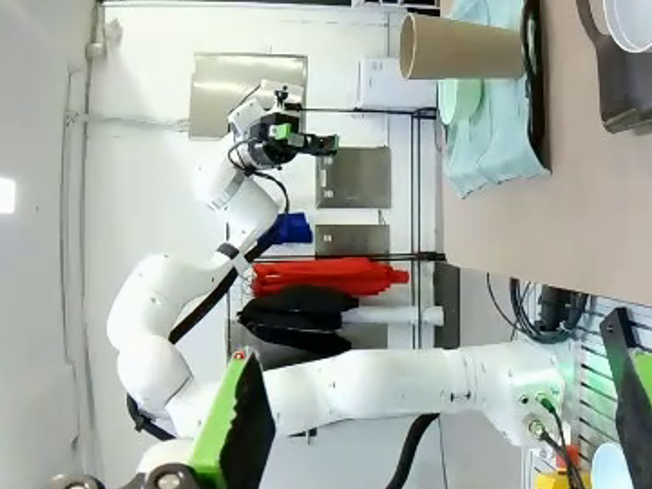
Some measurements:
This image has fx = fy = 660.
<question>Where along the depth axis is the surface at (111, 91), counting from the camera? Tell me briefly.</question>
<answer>The surface at (111, 91) sits about 4.29 meters away.</answer>
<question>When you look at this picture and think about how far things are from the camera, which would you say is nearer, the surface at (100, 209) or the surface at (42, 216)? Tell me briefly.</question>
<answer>I'd say the surface at (42, 216).</answer>
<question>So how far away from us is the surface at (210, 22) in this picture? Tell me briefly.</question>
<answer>4.34 meters from the camera.</answer>
